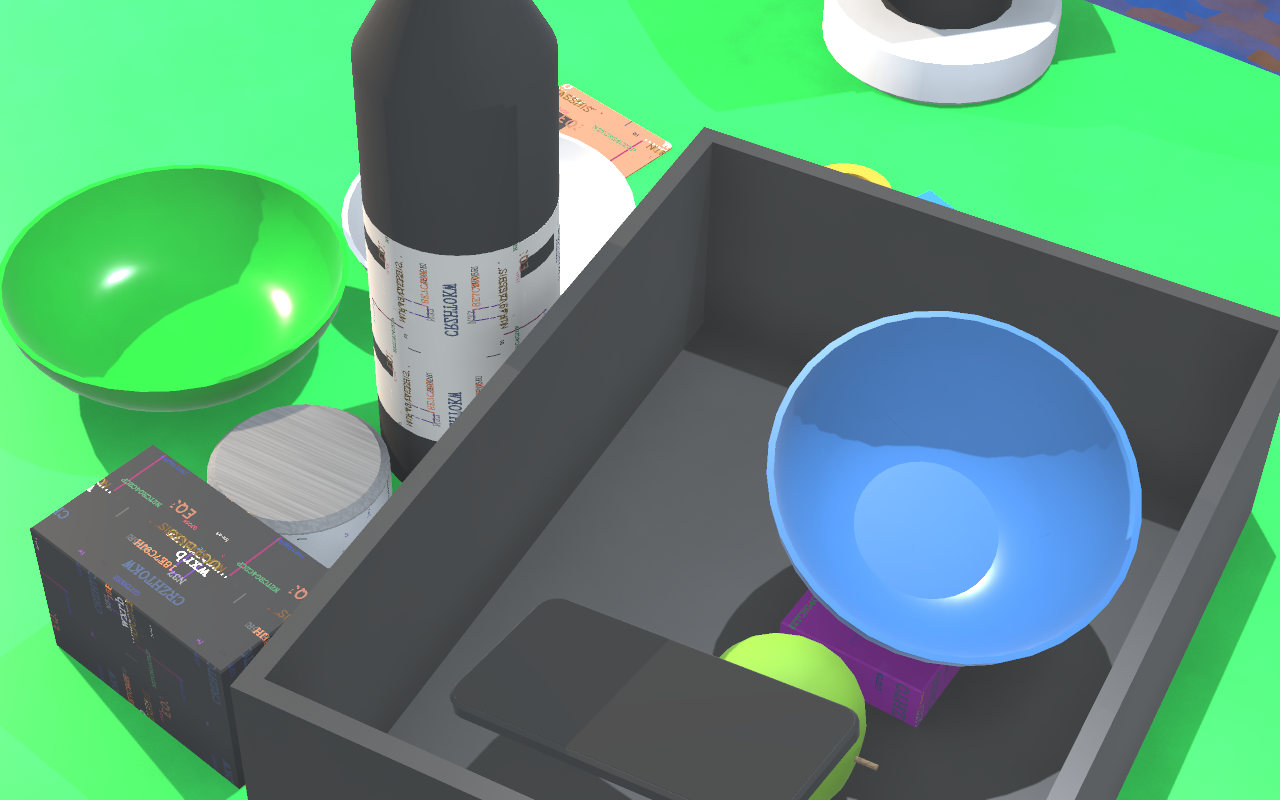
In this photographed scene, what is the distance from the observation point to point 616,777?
0.909 meters

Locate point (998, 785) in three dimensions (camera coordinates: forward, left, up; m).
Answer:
(1.009, -0.154, -0.165)

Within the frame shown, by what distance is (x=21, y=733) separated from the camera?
1023mm

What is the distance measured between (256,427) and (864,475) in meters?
0.287

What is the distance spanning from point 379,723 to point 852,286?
0.324 metres

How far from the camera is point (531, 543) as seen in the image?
3.620ft

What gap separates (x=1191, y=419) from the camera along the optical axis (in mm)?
1104

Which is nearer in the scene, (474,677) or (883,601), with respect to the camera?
(474,677)

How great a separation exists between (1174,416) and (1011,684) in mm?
158

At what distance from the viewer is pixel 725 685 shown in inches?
37.05

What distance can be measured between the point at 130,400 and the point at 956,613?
1.315ft

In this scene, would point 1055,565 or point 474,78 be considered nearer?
point 474,78

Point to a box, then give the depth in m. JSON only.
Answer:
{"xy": [169, 595], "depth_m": 0.979}

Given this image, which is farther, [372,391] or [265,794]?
[372,391]

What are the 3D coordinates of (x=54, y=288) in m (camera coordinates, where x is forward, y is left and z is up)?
(1.204, 0.299, 0.057)

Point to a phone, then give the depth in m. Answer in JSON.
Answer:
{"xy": [652, 710], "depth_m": 0.933}

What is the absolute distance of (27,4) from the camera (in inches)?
56.01

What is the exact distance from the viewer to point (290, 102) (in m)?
1.357

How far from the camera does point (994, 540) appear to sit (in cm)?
106.1
